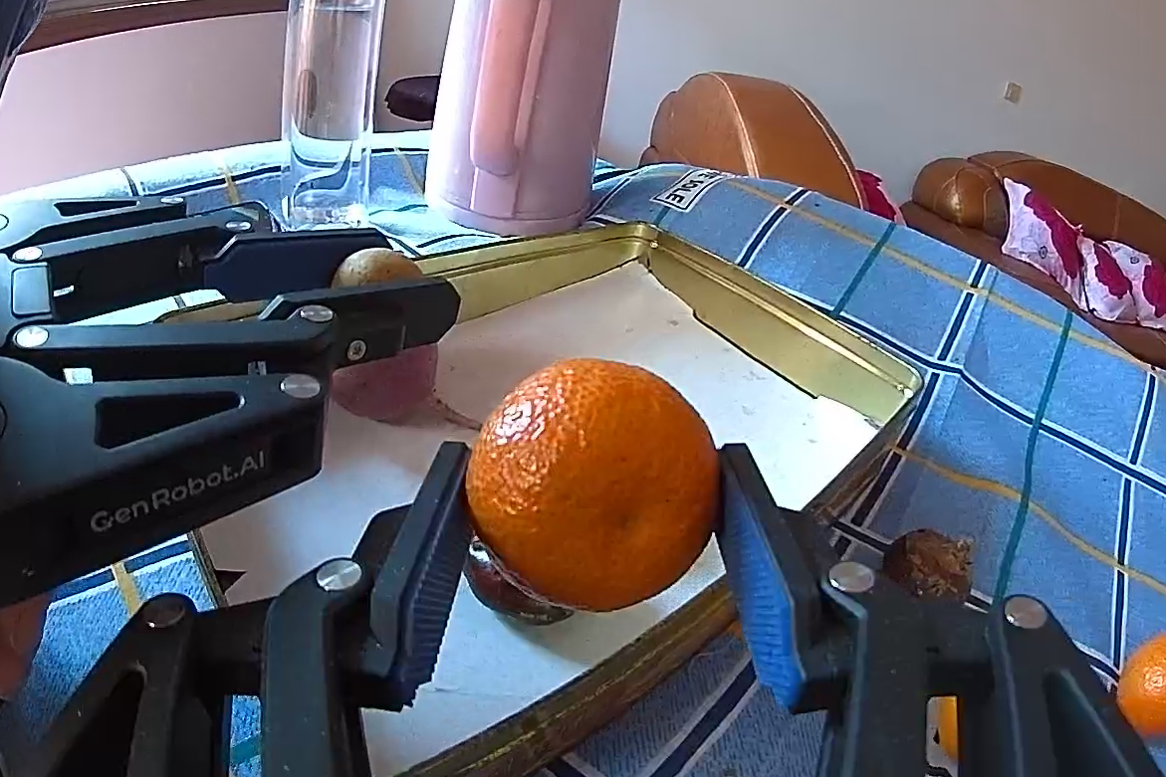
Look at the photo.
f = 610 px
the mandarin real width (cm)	4.5
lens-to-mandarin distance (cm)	9.5
